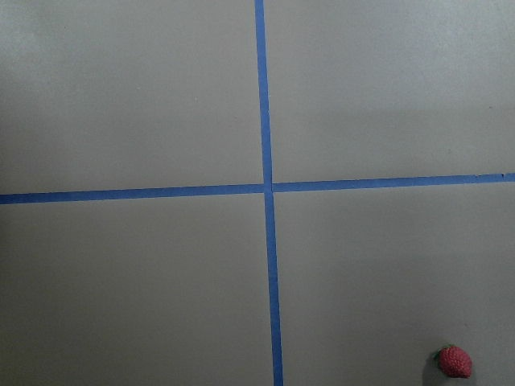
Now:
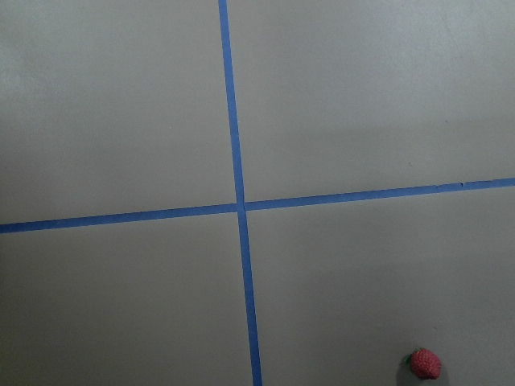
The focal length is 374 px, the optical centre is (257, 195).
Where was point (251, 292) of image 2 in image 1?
[275, 278]
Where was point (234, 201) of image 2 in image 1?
[261, 181]
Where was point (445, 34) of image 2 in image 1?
[494, 13]
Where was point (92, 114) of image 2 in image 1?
[112, 80]
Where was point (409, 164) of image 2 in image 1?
[449, 151]
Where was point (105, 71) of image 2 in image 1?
[128, 34]
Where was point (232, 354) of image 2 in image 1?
[252, 342]
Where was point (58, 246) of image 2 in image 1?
[71, 220]
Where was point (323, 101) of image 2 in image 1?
[360, 79]
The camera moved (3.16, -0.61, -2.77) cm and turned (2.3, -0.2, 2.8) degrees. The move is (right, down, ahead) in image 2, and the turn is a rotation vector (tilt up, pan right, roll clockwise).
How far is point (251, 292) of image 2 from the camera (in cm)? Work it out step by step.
In image 1: (275, 278)
Lens distortion: small
Corrected for the turn = (275, 278) rotated by (-2.3, 0.2, -2.8) degrees = (281, 293)
Parallax in x = 281 - 251 = 30 px
Pixels from centre = 281 - 257 = 24 px
Depth = (focal length * move right - pixels from centre * move ahead) / parallax = (374 * 3.16 - 24 * (-2.77)) / 30 = (1181.84 - (-66.48)) / 30 = 1248.32 / 30 = 41.6 cm
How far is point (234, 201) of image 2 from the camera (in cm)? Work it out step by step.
In image 1: (261, 181)
Lens distortion: small
Corrected for the turn = (261, 181) rotated by (-2.3, 0.2, -2.8) degrees = (262, 196)
Parallax in x = 262 - 234 = 28 px
Pixels from centre = 262 - 257 = 5 px
Depth = (focal length * move right - pixels from centre * move ahead) / parallax = (374 * 3.16 - 5 * (-2.77)) / 28 = (1181.84 - (-13.85)) / 28 = 1195.69 / 28 = 42.7 cm
